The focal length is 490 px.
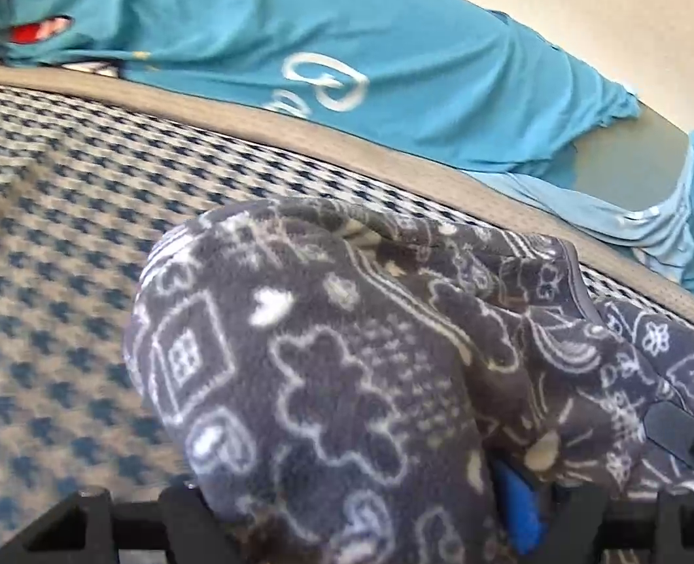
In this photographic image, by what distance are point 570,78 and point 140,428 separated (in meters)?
0.458

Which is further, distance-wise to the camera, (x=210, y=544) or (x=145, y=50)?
(x=145, y=50)

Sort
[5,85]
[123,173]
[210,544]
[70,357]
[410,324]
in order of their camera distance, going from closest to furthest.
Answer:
1. [210,544]
2. [410,324]
3. [70,357]
4. [123,173]
5. [5,85]

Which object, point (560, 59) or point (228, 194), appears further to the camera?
point (560, 59)

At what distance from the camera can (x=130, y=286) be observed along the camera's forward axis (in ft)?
0.873

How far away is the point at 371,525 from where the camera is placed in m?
0.081

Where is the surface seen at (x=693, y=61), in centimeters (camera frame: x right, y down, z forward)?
(39.8, -28.1, 42.8)

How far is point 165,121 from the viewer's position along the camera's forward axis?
0.401m

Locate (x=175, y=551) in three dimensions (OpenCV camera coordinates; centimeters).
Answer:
(-2.9, 4.3, 6.7)

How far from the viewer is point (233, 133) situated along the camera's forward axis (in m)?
0.409

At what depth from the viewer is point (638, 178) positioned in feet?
1.441

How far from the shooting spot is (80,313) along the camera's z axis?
0.243m

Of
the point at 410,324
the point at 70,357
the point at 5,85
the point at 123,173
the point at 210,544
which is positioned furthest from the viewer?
the point at 5,85

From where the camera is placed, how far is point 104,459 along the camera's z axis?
193mm

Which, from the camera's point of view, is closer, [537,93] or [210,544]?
[210,544]

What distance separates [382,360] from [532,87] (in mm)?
412

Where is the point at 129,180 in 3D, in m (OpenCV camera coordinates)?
(-0.159, -0.077, 0.328)

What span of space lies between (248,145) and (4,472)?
317 millimetres

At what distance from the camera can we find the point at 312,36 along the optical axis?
0.401 m

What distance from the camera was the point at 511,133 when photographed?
43.0 centimetres

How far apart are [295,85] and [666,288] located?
17.26 inches

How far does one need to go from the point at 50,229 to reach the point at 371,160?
0.886ft

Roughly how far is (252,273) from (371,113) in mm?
370
